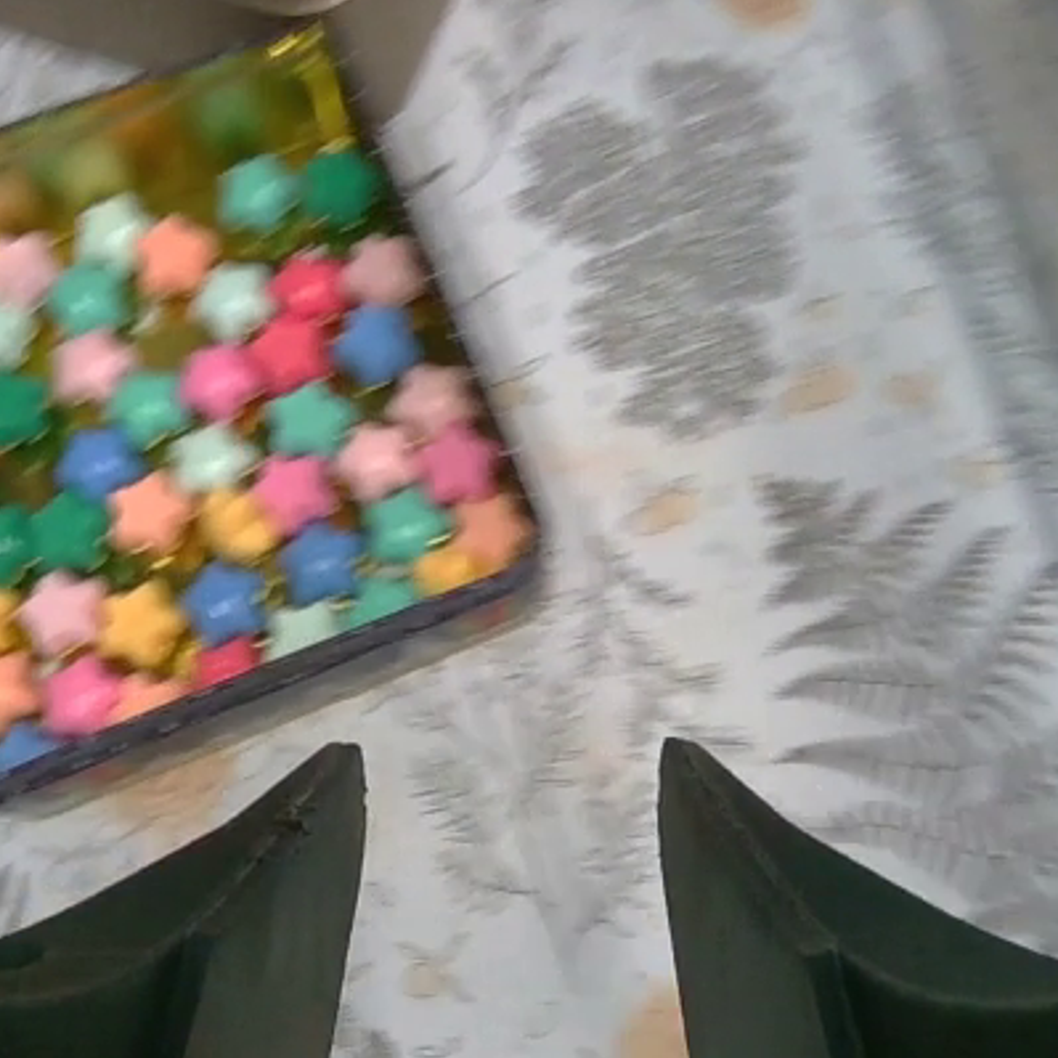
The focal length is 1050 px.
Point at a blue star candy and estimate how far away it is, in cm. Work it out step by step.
Location: (221, 600)
Edges: (181, 603), (261, 603)
Span in the image = 261 - 181 = 80 px
True span ≈ 2.2 cm
Distance from the camera = focal length * true span / span in the image = 1050 * 2.2 / 80 = 28.9 cm
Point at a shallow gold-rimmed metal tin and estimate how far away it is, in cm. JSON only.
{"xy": [163, 136], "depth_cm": 29.9}
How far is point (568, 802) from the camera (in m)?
0.29
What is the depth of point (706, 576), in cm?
29.9
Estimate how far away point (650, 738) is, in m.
0.29
